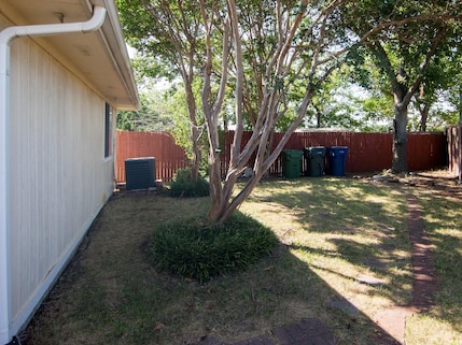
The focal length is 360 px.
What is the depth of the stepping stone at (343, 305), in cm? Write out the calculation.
Edge pixels: (328, 298), (360, 314)
Actual span ≈ 33.1 cm
Span in pixels = sqrt((360 - 328)^2 + (314 - 298)^2) = 36 px
Depth = focal length * actual span / span in pixels = 360 * 33.1 / 36 = 331.0 cm
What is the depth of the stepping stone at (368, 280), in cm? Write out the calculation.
Edge pixels: (355, 277), (384, 284)
Actual span ≈ 33.1 cm
Span in pixels = sqrt((384 - 355)^2 + (284 - 277)^2) = 30 px
Depth = focal length * actual span / span in pixels = 360 * 33.1 / 30 = 397.2 cm
